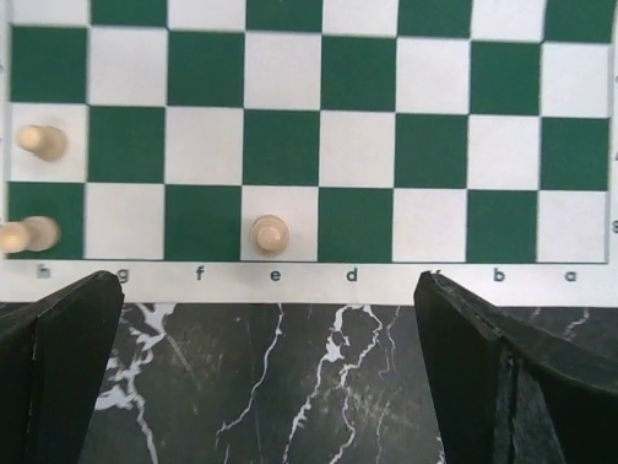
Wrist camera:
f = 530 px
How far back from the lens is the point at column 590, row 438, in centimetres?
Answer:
About 6.5 cm from the camera.
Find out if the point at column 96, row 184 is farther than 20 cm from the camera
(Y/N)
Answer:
Y
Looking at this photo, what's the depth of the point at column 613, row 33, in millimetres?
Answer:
Roughly 269 mm.
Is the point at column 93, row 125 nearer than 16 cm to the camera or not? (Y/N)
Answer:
N
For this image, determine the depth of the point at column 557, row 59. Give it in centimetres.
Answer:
Somewhere near 26.7 cm.
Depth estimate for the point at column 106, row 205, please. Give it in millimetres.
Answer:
Somewhere near 250 mm.
